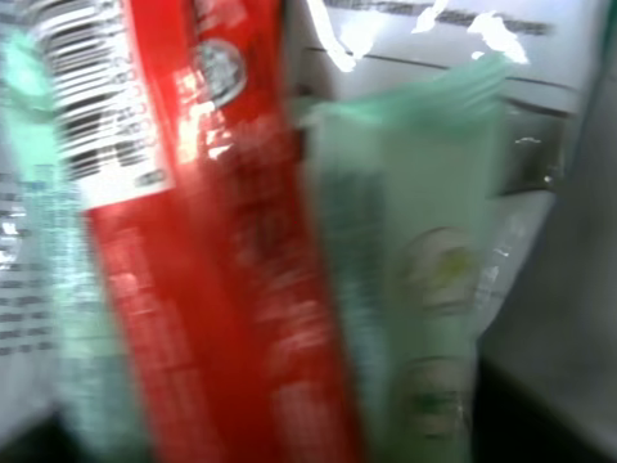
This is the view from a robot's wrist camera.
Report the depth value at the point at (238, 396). 6.3 centimeters
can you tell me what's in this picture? it's a blurry close-up of a shiny red packet with a barcode lying among pale green packets and some clear or whitish plastic packaging.
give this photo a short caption blurry close-up of red and green packets
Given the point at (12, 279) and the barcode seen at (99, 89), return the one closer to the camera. The barcode seen at (99, 89)
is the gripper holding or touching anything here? it's too blurry and close up to tell if the gripper is touching any of the packets.
